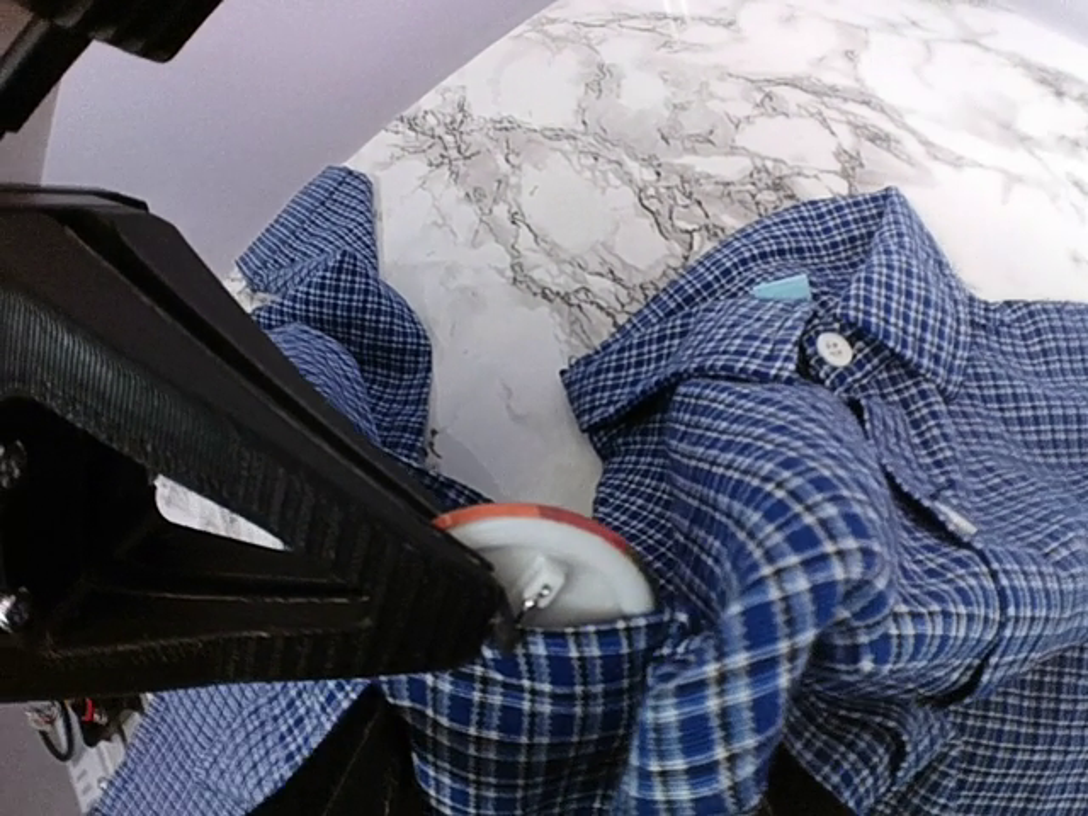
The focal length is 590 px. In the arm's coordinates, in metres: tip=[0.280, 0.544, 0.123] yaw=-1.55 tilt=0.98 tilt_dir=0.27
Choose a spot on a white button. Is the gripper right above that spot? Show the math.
White button: at (833, 347)
Where the gripper would land: (536, 701)
Error right in the image ≈ 0.077 m
Error up in the image ≈ 0.095 m
Image right, in the arm's axes = (cos(yaw), sin(yaw)) = (cos(-1.55), sin(-1.55)) = (0.021, -1.000)
Image up, in the arm's axes = (-sin(yaw), cos(yaw)) = (1.000, 0.021)
Move = error right × image right + error up × image up = 0.077 × (0.021, -1.000) + 0.095 × (1.000, 0.021) = (0.097, -0.075) m
Target = tip + move = (0.280, 0.544) + (0.097, -0.075) = (0.377, 0.469) m
Distance to move = √(0.097² + (-0.075)²) = 0.123 m
Lined up (within 0.02 m)? 0.123 ≥ 0.02, so no
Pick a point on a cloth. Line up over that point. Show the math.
Cloth: at (855, 517)
Where the gripper would land: (536, 701)
Error right in the image ≈ 0.058 m
Error up in the image ≈ 0.026 m
Image right, in the arm's axes = (cos(yaw), sin(yaw)) = (cos(-1.55), sin(-1.55)) = (0.021, -1.000)
Image up, in the arm's axes = (-sin(yaw), cos(yaw)) = (1.000, 0.021)
Move = error right × image right + error up × image up = 0.058 × (0.021, -1.000) + 0.026 × (1.000, 0.021) = (0.027, -0.057) m
Target = tip + move = (0.280, 0.544) + (0.027, -0.057) = (0.307, 0.487) m
Distance to move = √(0.027² + (-0.057)²) = 0.063 m
Lined up to begin with (within 0.02 m)? 0.063 ≥ 0.02, so no
